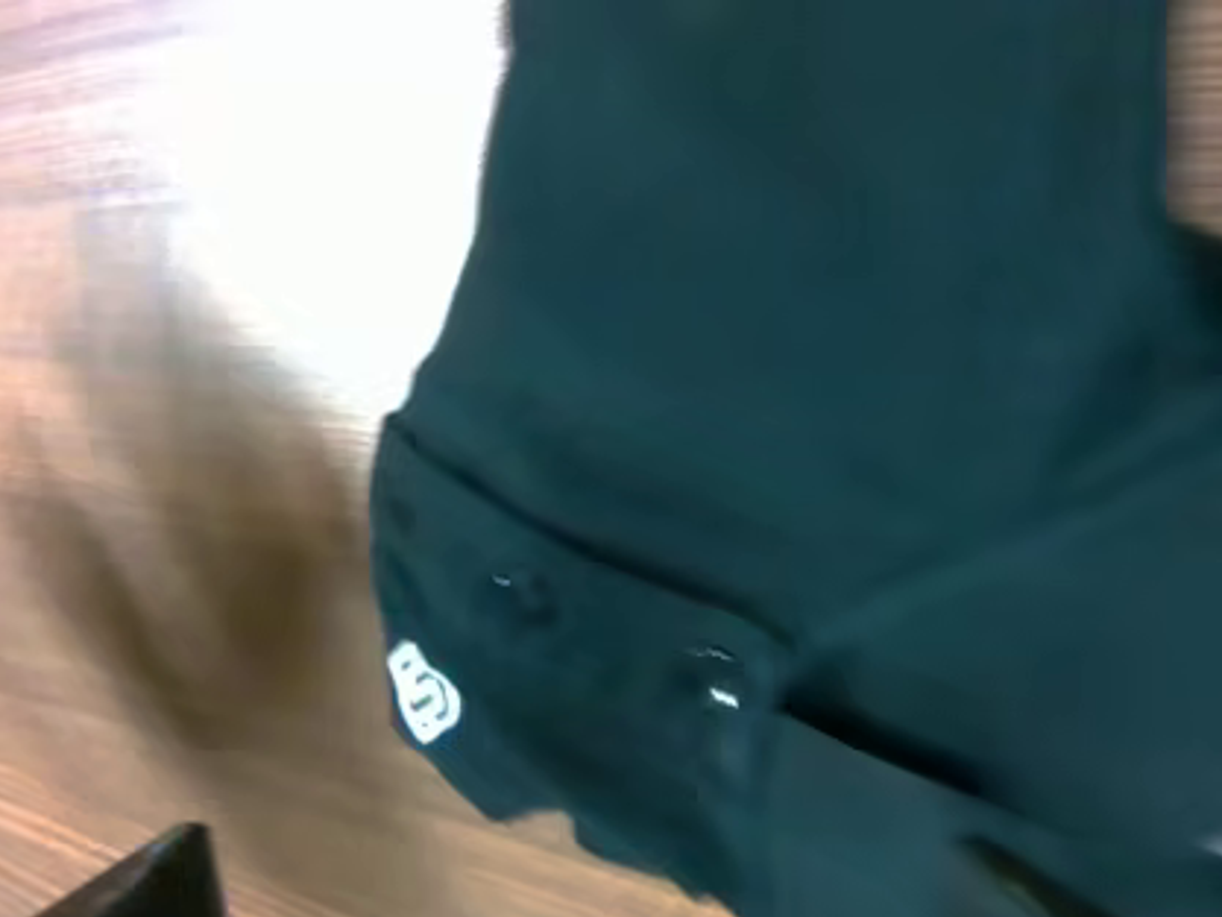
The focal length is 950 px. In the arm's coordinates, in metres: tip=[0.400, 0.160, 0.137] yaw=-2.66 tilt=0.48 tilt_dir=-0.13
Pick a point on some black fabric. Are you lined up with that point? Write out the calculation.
Black fabric: pixel (933, 458)
Spot straight below the gripper: (811, 609)
Error right in the picture: about 0.022 m
Error up in the picture: about 0.033 m
Picture right, in the arm's axes = (cos(yaw), sin(yaw)) = (cos(-2.66), sin(-2.66)) = (-0.886, -0.463)
Picture up, in the arm's axes = (-sin(yaw), cos(yaw)) = (0.463, -0.886)
Move = error right * picture right + error up * picture up = 0.022 * (-0.886, -0.463) + 0.033 * (0.463, -0.886) = (-0.004, -0.039) m
New position = tip + move = (0.400, 0.160) + (-0.004, -0.039) = (0.396, 0.121) m
Length of the move = sqrt((-0.004)^2 + (-0.039)^2) = 0.039 m
Lined up (within 0.02 m)? 0.039 >= 0.02, so no
